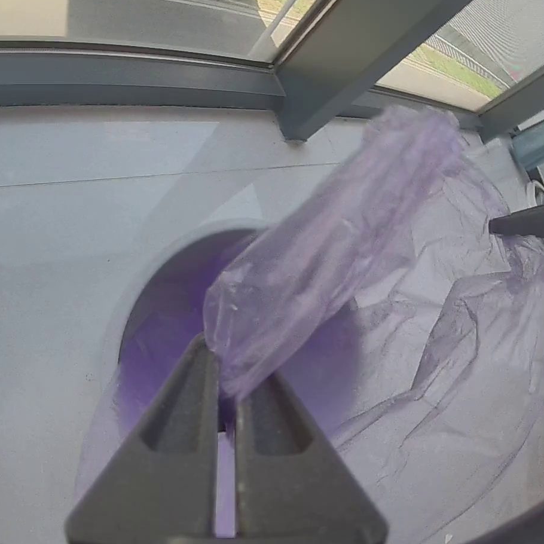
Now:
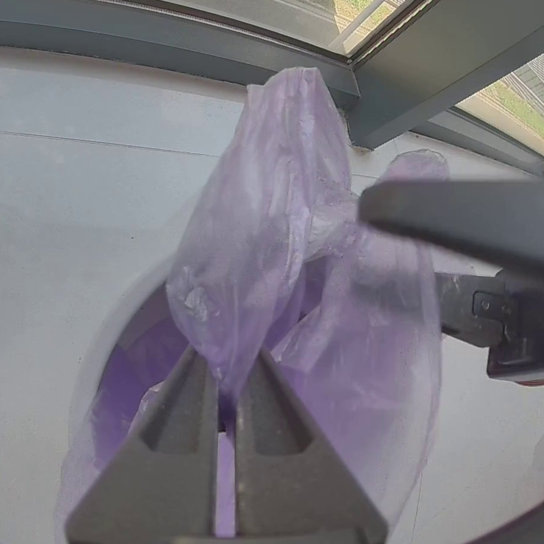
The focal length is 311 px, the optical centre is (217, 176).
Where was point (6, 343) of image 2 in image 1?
[18, 378]
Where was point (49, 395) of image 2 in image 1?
[66, 416]
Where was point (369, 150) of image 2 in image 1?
[303, 142]
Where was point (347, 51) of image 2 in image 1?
[268, 56]
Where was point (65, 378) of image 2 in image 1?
[77, 397]
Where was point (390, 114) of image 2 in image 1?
[316, 105]
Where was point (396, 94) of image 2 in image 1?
[316, 90]
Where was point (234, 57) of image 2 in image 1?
[167, 83]
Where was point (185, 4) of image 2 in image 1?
[116, 42]
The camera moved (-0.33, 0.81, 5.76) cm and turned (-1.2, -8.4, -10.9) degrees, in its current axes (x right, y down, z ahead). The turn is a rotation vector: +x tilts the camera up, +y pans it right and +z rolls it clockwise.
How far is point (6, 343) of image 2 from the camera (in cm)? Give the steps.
In image 1: (18, 378)
Lens distortion: too large to triangulate
Depth by eye: about 28.1 cm
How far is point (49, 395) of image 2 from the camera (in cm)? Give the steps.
In image 1: (66, 416)
Lens distortion: too large to triangulate
Depth by eye: about 28.0 cm
